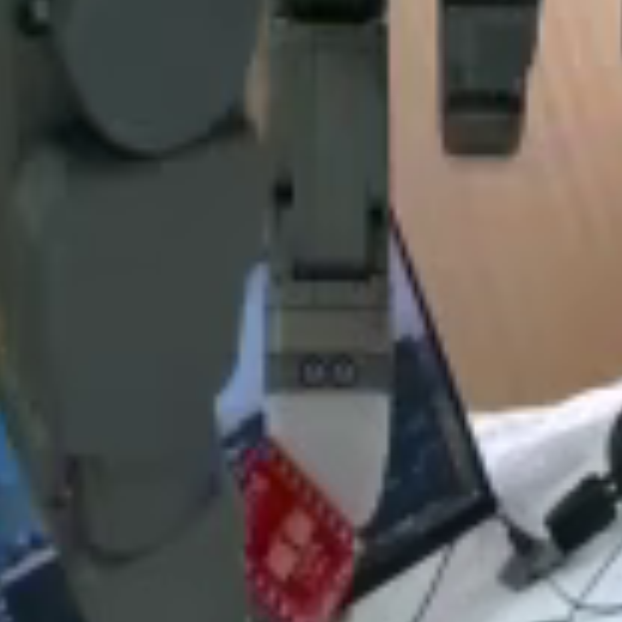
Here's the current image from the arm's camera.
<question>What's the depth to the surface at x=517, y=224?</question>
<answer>~273.3 centimeters.</answer>
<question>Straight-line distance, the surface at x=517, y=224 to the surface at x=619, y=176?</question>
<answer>~46.3 centimeters.</answer>
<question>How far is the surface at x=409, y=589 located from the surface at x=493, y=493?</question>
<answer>~26.1 centimeters.</answer>
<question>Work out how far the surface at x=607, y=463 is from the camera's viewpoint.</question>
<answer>~105.9 centimeters.</answer>
